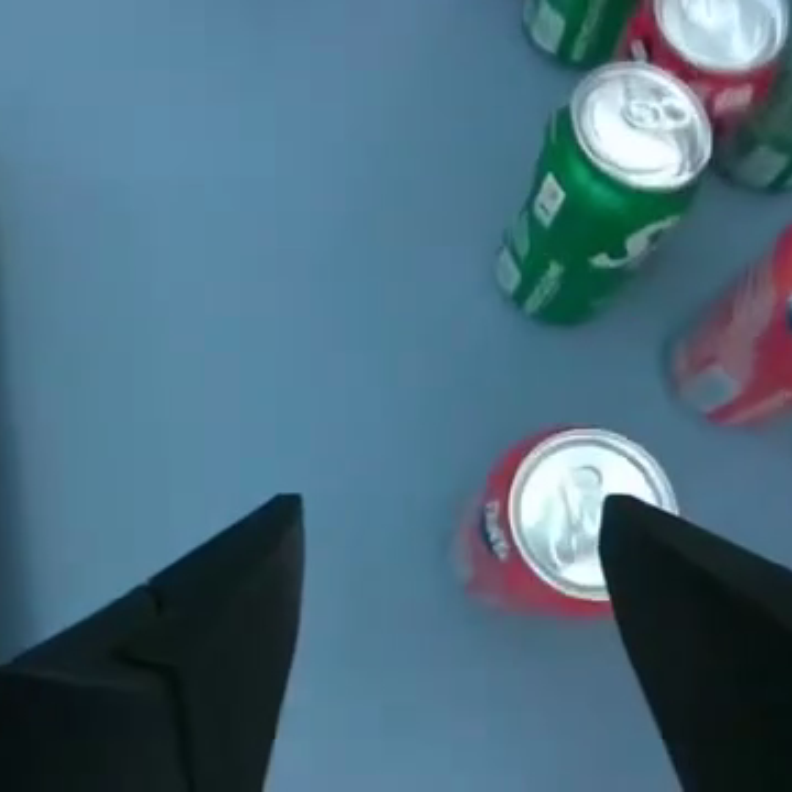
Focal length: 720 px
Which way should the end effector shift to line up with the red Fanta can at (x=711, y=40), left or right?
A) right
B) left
A
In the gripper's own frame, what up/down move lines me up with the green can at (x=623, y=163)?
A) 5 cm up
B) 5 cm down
A
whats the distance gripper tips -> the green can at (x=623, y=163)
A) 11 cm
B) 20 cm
B
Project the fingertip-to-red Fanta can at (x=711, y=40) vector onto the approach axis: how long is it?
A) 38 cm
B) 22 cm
B
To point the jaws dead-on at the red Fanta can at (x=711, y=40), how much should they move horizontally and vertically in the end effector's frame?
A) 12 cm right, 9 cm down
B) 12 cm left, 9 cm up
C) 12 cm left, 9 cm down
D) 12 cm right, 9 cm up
D
